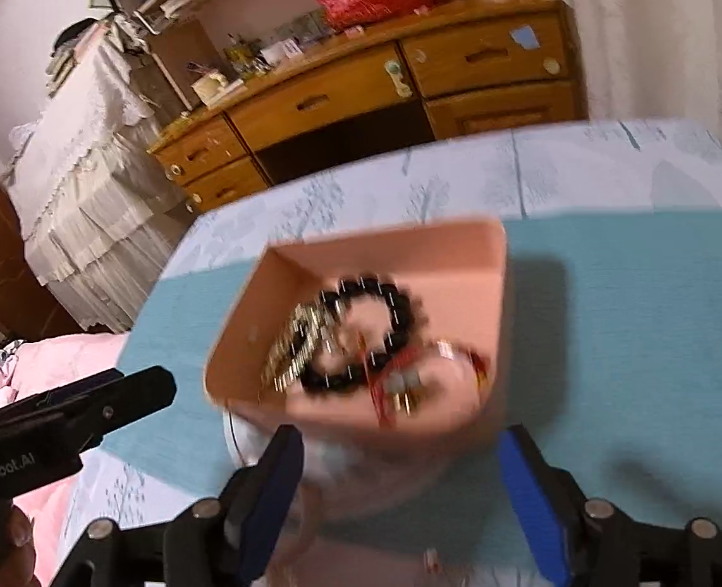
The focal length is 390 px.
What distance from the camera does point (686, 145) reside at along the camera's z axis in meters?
0.236

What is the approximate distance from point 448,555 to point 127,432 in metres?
0.313

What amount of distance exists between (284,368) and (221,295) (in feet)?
0.484

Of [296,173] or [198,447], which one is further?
[296,173]

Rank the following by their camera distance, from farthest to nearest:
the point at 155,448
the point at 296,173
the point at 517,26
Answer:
the point at 296,173, the point at 517,26, the point at 155,448

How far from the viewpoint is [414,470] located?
0.178 metres

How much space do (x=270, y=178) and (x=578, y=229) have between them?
96.9cm

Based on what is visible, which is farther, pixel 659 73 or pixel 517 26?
pixel 517 26

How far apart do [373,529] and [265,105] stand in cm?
95.1

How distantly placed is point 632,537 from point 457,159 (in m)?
0.345

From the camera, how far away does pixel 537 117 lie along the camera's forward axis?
718 mm

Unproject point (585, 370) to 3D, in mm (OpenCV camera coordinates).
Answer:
(114, 38, 171)

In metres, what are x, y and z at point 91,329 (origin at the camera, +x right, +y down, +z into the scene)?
(-1.688, 0.172, 1.977)

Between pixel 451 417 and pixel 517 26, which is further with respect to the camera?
pixel 517 26

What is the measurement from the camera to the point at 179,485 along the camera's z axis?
23.8 cm

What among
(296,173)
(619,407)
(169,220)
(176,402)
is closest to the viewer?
(619,407)

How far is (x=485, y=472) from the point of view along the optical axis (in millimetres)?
162

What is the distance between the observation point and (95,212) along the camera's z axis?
1189 mm

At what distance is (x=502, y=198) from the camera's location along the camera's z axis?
283mm

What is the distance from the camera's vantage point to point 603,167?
0.849 feet

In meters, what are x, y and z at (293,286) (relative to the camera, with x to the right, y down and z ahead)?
(-0.052, -0.006, 0.297)

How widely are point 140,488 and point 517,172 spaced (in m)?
0.411

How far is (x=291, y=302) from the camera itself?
0.962ft
